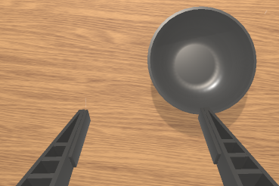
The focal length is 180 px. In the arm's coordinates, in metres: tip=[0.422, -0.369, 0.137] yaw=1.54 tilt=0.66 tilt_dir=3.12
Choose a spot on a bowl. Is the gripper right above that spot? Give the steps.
Bowl: pixel (202, 60)
Where the gripper would land if lowered vertically: (144, 103)
Offset right in the image: about 0.074 m
Offset up in the image: about 0.054 m
Image right, in the arm's axes = (cos(yaw), sin(yaw)) = (cos(1.54), sin(1.54)) = (0.031, 1.000)
Image up, in the arm's axes = (-sin(yaw), cos(yaw)) = (-1.000, 0.031)
Move = offset right * image right + offset up * image up = 0.074 * (0.031, 1.000) + 0.054 * (-1.000, 0.031) = (-0.052, 0.076) m
Target = tip + move = (0.422, -0.369) + (-0.052, 0.076) = (0.370, -0.293) m
Distance to move = sqrt((-0.052)^2 + 0.076^2) = 0.092 m
Lined up (within 0.02 m)? 0.092 >= 0.02, so no
